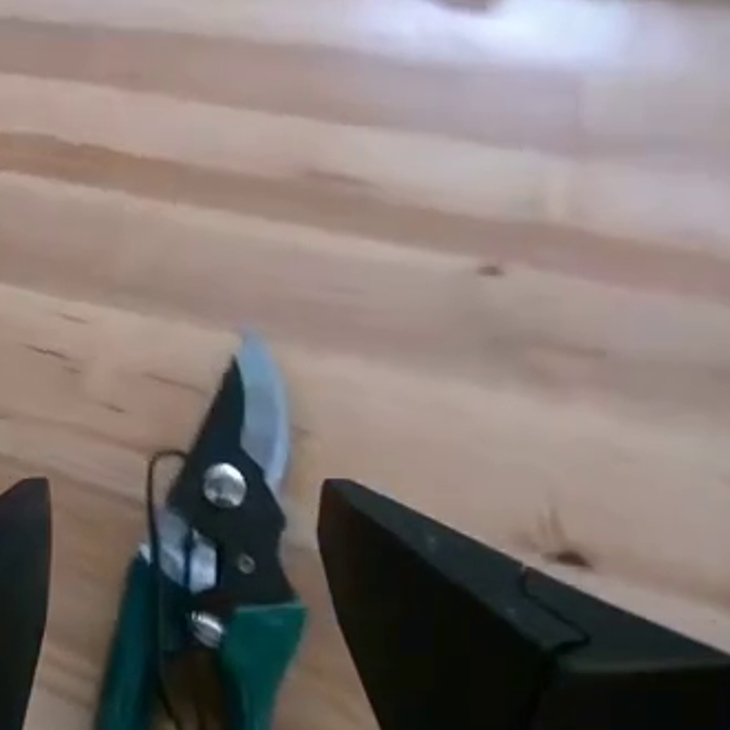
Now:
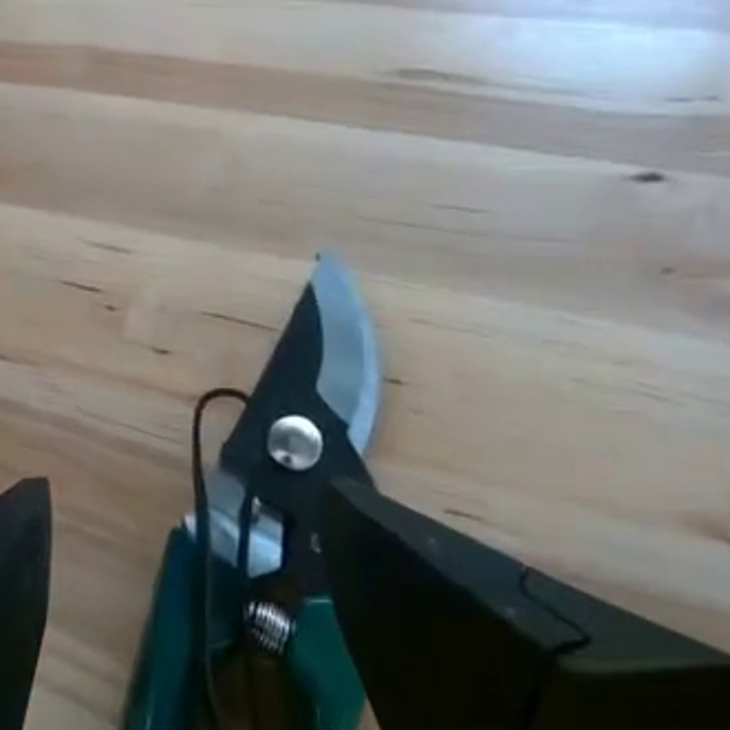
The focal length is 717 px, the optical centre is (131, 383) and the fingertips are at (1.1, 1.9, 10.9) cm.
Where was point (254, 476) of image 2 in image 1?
[193, 513]
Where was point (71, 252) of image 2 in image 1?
[35, 321]
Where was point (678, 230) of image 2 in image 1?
[510, 314]
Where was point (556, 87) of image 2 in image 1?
[420, 191]
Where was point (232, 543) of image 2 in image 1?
[177, 566]
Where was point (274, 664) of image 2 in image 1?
[210, 659]
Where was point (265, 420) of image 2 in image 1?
[201, 467]
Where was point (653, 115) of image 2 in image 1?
[493, 220]
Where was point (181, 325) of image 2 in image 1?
[131, 386]
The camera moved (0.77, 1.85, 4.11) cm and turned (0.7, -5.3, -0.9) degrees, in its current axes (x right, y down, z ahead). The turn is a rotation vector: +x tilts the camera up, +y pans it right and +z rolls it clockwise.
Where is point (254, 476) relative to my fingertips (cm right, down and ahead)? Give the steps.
In image 1: (193, 513)
Lens distortion: small
With the camera's turn undone = (193, 513) rotated by (-0.7, 5.3, 0.9) degrees = (259, 525)
Disparity in y = 525 - 476 = 49 px
Pixels from centre = 525 - 383 = 142 px
Depth = (focal length * move down - pixels from centre * move ahead) / disparity = (717 * 1.85 - 142 * 4.11) / 49 = (1326.45 - 583.62) / 49 = 742.83 / 49 = 15.2 cm
Right of the camera = (x - centre x) * depth / focal length = (254 - 131) * 15.2 / 717 = 2.6 cm
Down from the camera = (y - centre y) * depth / focal length = (476 - 383) * 15.2 / 717 = 2.0 cm
Offset = (right, down, depth) - fingertips = (2.6, 2.0, 15.2) - (1.1, 1.9, 10.9) = (1.5, 0.1, 4.3) cm
Between the fingers? no
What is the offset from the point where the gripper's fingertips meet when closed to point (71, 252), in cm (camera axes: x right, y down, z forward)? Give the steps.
In image 1: (35, 321)
Lens distortion: small
With the camera's turn undone = (35, 321) rotated by (-0.7, 5.3, 0.9) degrees = (103, 329)
Disparity in y = 329 - 252 = 77 px
Pixels from centre = 329 - 383 = -54 px
Depth = (focal length * move down - pixels from centre * move ahead) / disparity = (717 * 1.85 - (-54) * 4.11) / 77 = (1326.45 - (-221.94)) / 77 = 1548.39 / 77 = 20.1 cm
Right of the camera = (x - centre x) * depth / focal length = (71 - 131) * 20.1 / 717 = -1.7 cm
Down from the camera = (y - centre y) * depth / focal length = (252 - 383) * 20.1 / 717 = -3.7 cm
Offset = (right, down, depth) - fingertips = (-1.7, -3.7, 20.1) - (1.1, 1.9, 10.9) = (-2.8, -5.6, 9.2) cm
Between the fingers? no
